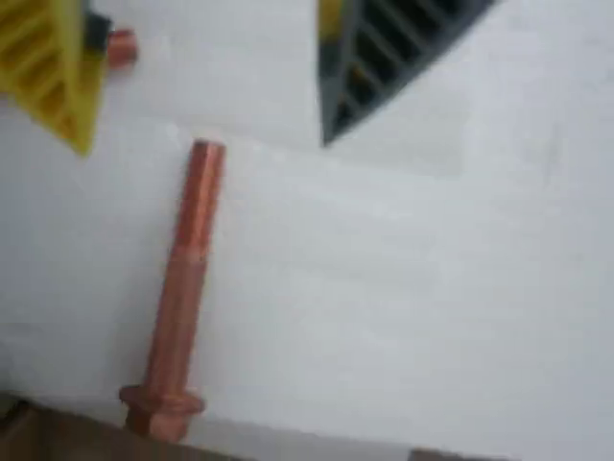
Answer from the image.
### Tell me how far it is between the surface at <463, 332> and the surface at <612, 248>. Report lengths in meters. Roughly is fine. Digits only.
0.08

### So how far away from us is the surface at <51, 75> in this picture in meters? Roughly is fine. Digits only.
0.08

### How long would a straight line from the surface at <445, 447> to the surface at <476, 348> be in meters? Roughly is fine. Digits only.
0.05

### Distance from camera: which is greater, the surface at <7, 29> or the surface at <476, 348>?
surface at <476, 348>

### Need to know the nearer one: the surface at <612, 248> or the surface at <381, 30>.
surface at <381, 30>

